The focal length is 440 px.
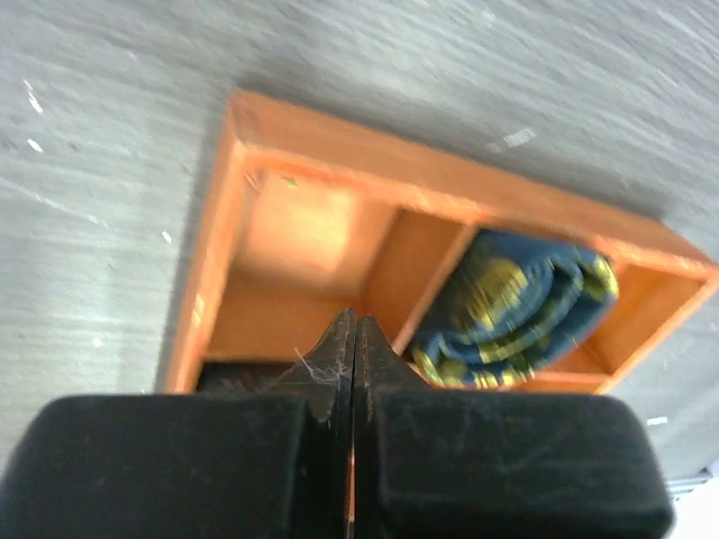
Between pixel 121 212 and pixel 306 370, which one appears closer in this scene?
pixel 306 370

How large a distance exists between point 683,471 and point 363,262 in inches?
27.85

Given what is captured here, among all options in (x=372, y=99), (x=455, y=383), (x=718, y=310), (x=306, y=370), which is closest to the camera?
(x=306, y=370)

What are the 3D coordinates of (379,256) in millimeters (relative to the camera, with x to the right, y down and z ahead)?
(10, -7, 219)

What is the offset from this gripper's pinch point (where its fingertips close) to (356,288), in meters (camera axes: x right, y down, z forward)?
(0.001, -0.008, 0.080)

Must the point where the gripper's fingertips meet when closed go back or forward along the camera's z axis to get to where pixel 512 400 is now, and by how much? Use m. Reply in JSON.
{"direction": "back", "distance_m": 0.115}

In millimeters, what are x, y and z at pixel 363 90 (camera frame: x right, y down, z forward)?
(1, -70, 170)

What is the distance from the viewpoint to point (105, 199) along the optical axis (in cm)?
17.1

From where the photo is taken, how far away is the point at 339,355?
0.341 ft

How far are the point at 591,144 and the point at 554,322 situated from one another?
0.09 metres

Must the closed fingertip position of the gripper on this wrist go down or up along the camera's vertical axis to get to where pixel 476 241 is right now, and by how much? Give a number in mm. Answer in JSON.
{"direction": "up", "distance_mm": 28}

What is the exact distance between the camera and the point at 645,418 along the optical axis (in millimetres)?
469

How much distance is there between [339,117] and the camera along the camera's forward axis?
0.572 feet

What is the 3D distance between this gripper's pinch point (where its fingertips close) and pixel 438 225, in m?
0.06

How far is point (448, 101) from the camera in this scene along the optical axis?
0.597 ft

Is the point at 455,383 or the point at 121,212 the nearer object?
the point at 121,212

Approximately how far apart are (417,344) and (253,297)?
78 millimetres

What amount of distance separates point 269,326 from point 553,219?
128 millimetres

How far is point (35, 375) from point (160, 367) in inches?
2.27

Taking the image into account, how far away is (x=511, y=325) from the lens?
219mm

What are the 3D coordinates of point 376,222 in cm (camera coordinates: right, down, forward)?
(0.8, -2.3, 20.8)

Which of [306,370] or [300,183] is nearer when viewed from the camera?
[306,370]

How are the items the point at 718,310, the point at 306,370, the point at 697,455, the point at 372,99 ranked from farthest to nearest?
the point at 697,455 > the point at 718,310 > the point at 372,99 > the point at 306,370

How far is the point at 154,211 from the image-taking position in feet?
0.59

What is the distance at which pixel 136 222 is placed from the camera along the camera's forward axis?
18.1 centimetres

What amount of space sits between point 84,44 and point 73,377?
166 mm

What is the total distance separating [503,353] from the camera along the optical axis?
0.22m
